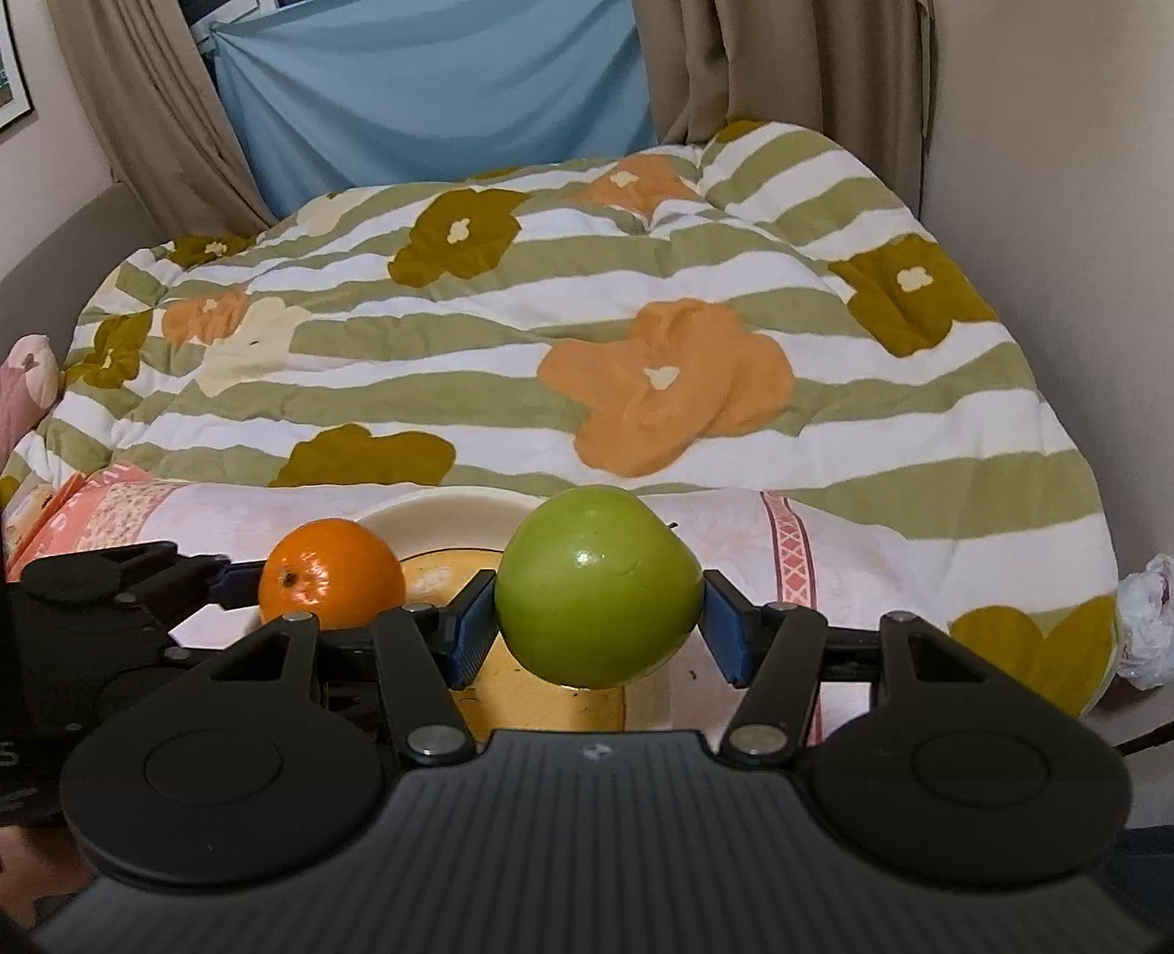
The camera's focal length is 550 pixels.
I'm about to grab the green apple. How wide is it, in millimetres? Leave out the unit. 47
